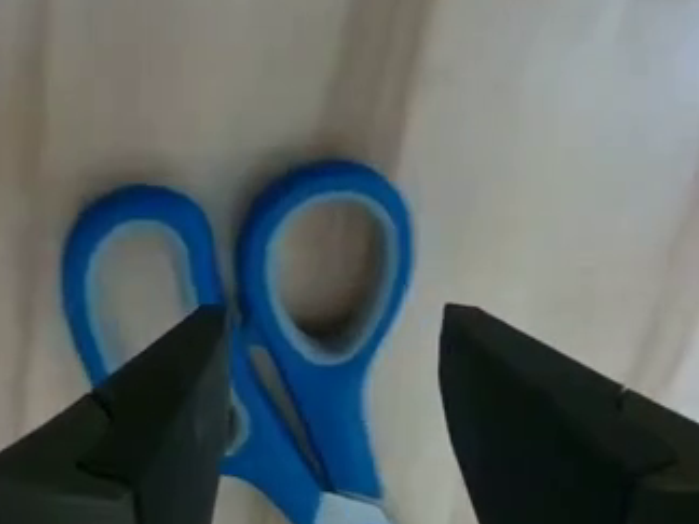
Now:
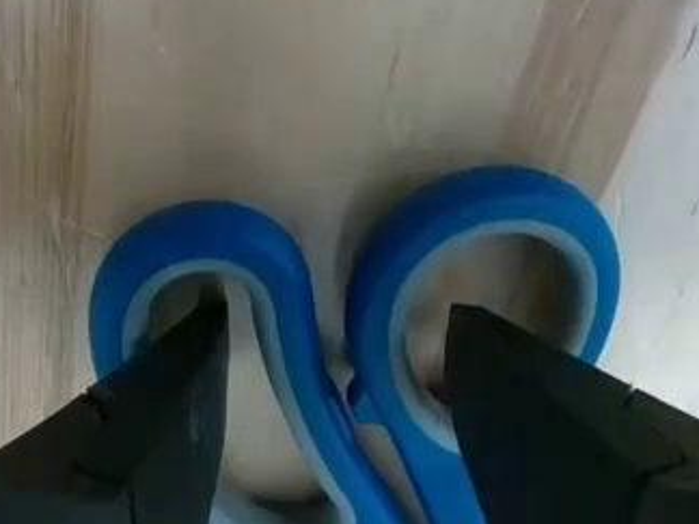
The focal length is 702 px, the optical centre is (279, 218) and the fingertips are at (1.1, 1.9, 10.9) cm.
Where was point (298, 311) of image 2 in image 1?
[205, 260]
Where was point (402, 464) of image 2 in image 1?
[280, 378]
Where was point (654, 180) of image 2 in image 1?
[427, 156]
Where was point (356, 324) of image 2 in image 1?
[248, 266]
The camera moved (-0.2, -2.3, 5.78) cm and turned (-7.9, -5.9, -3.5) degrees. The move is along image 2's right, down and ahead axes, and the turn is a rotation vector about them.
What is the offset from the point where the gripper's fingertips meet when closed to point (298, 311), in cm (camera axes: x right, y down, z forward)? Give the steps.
Same point in image 1: (205, 260)
Lens distortion: small
Corrected for the turn = (205, 260) rotated by (7.9, 5.9, 3.5) degrees = (278, 161)
Parallax in y = 161 - 311 = -150 px
Pixels from centre = 161 - 218 = -57 px
Depth = (focal length * move down - pixels from centre * move ahead) / parallax = (702 * (-2.3) - (-57) * 5.78) / (-150) = (-1614.6 - (-329.46)) / (-150) = -1285.14 / (-150) = 8.6 cm
Right of the camera = (x - centre x) * depth / focal length = (298 - 279) * 8.6 / 702 = 0.2 cm
Down from the camera = (y - centre y) * depth / focal length = (311 - 218) * 8.6 / 702 = 1.1 cm
Offset = (right, down, depth) - fingertips = (0.2, 1.1, 8.6) - (1.1, 1.9, 10.9) = (-0.9, -0.8, -2.3) cm
Would the fingertips close on that exact spot? maybe
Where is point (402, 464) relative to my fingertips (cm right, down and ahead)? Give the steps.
Same point in image 1: (280, 378)
Lens distortion: small
Corrected for the turn = (280, 378) rotated by (7.9, 5.9, 3.5) degrees = (345, 281)
Parallax in y = 281 - 464 = -183 px
Pixels from centre = 281 - 218 = 63 px
Depth = (focal length * move down - pixels from centre * move ahead) / parallax = (702 * (-2.3) - 63 * 5.78) / (-183) = (-1614.6 - 364.14) / (-183) = -1978.74 / (-183) = 10.8 cm
Right of the camera = (x - centre x) * depth / focal length = (402 - 279) * 10.8 / 702 = 1.9 cm
Down from the camera = (y - centre y) * depth / focal length = (464 - 218) * 10.8 / 702 = 3.8 cm
Offset = (right, down, depth) - fingertips = (1.9, 3.8, 10.8) - (1.1, 1.9, 10.9) = (0.8, 1.9, -0.1) cm
Would the fingertips close on that exact spot? maybe
